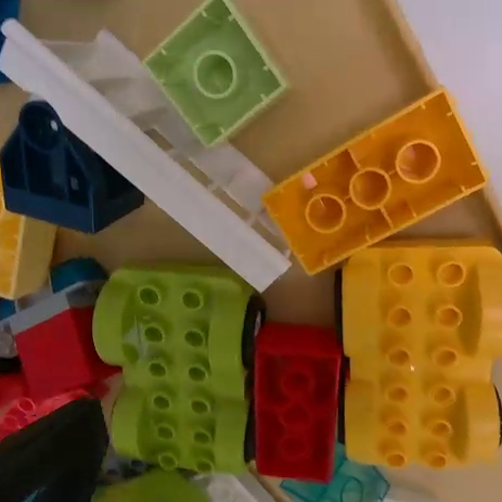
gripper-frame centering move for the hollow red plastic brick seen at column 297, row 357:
3 mm left, 27 mm down.
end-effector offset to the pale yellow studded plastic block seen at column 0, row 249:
118 mm left, 7 mm up, 77 mm forward.
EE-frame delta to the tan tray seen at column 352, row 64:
16 mm right, 71 mm up, 87 mm forward.
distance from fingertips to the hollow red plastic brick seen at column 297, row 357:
61 mm.
